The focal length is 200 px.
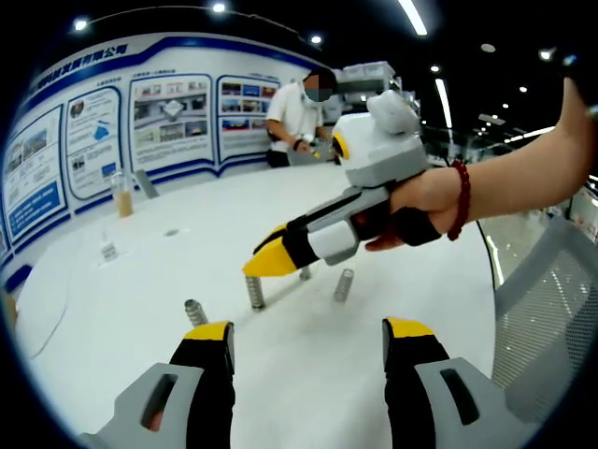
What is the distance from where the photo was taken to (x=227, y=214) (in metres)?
0.497

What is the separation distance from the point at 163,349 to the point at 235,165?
241.7 cm

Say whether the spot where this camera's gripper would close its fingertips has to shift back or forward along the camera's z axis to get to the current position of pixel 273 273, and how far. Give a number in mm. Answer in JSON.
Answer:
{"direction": "forward", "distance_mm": 42}

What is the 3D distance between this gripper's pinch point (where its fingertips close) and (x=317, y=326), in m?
0.083

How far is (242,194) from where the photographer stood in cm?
68.9

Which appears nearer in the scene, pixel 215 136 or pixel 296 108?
pixel 296 108

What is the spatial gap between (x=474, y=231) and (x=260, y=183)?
0.816m

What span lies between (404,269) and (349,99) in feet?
12.645

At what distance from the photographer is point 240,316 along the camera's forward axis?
0.198 metres

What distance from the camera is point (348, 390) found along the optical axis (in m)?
0.119

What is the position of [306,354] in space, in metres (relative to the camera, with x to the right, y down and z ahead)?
(0.002, 0.115, 0.157)

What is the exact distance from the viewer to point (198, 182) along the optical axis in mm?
1980

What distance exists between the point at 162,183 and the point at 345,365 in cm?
222.8

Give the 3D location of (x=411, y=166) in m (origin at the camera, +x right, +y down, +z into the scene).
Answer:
(0.083, -0.049, 0.132)

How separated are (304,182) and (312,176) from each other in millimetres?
186

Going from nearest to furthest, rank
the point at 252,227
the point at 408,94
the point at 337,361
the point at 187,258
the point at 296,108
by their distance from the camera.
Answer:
the point at 337,361, the point at 187,258, the point at 252,227, the point at 296,108, the point at 408,94

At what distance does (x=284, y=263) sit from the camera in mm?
154

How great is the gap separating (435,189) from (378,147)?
5.7 centimetres

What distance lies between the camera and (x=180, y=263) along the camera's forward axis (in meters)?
0.287

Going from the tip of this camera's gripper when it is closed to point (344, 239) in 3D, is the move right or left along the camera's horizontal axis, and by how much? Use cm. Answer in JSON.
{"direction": "right", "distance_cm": 2.4}

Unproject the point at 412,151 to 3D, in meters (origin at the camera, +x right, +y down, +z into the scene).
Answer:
(0.084, -0.060, 0.128)

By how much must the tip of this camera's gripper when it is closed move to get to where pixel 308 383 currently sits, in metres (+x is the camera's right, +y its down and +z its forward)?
(0.000, 0.069, 0.013)

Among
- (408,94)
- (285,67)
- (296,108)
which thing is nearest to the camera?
(296,108)

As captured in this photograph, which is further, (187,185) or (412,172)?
(187,185)

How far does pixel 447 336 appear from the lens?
0.148m

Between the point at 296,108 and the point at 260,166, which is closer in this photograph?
the point at 296,108

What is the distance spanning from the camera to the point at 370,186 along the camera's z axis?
0.478 ft
